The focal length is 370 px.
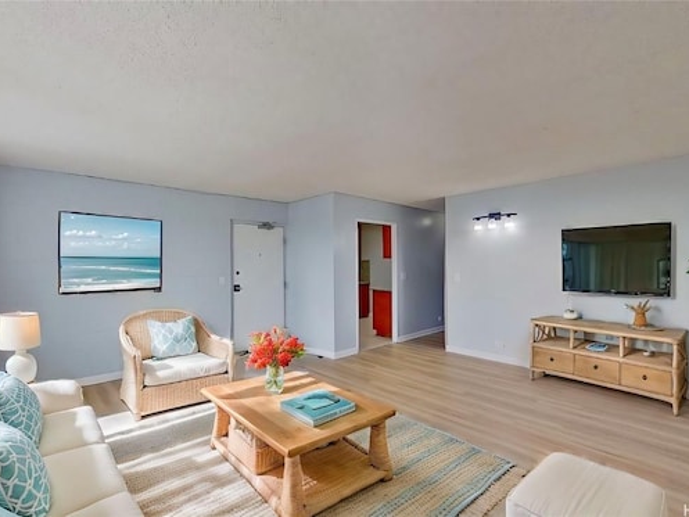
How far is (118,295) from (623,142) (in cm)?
528

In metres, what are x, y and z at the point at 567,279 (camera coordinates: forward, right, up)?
(4.28, 2.58, -0.24)

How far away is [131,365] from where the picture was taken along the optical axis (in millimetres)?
3197

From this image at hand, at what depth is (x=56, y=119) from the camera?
8.18ft

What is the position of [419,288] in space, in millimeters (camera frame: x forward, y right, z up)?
(6582, 1339, -545)

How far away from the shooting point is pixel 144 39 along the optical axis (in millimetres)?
1621

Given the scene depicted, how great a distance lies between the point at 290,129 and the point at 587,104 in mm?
1982

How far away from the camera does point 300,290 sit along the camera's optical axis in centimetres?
567

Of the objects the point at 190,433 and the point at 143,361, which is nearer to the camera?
the point at 190,433

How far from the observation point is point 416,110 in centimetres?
240

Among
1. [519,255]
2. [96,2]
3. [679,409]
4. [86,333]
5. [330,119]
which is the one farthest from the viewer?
[519,255]

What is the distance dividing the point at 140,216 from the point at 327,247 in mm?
2395

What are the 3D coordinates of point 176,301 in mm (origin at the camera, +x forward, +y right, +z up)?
(4686, -2163, -552)

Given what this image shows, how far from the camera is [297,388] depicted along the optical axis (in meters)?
2.62

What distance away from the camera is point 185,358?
3.59 m

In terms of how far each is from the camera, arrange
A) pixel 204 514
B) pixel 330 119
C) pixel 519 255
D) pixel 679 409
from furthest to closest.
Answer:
pixel 519 255, pixel 679 409, pixel 330 119, pixel 204 514

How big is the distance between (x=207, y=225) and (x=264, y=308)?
4.96 feet

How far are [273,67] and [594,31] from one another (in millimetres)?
1475

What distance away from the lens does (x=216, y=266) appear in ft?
16.6

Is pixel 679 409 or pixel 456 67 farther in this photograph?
pixel 679 409

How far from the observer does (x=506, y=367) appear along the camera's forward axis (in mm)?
4638

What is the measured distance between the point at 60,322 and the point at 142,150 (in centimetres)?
218

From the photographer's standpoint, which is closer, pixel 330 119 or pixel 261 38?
pixel 261 38
